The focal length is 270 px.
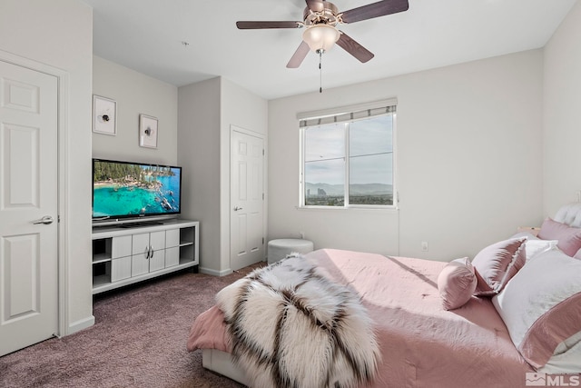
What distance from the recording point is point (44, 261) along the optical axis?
2.09 meters

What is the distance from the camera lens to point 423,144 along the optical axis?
140 inches

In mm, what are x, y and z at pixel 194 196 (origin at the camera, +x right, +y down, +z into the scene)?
(-1400, 40, 3973)

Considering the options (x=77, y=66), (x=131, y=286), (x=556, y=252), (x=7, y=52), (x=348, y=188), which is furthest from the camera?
(x=348, y=188)

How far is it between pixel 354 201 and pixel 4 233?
3.72 metres

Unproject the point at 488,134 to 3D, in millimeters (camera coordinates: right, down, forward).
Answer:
(2344, -697, 3211)

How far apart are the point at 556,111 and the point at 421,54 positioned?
1.42 m

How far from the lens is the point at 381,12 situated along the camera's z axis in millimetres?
1887

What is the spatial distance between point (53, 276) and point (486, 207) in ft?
14.3

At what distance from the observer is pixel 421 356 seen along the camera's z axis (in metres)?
1.18

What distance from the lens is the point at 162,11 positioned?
239 cm

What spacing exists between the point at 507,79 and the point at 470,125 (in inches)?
23.5

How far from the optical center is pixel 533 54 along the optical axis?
9.82ft

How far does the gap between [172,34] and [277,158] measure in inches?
91.9

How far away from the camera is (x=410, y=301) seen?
5.31ft

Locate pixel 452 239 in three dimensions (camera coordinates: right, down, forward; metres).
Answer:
(2.02, 0.57, 3.39)

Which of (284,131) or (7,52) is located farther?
(284,131)

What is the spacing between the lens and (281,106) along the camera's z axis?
4586 millimetres

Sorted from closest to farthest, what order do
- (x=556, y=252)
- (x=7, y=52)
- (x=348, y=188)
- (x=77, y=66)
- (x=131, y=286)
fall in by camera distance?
(x=556, y=252), (x=7, y=52), (x=77, y=66), (x=131, y=286), (x=348, y=188)

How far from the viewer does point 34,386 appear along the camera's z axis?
1.60m

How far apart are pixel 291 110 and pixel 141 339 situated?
3.66m

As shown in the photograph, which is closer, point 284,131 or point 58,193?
point 58,193
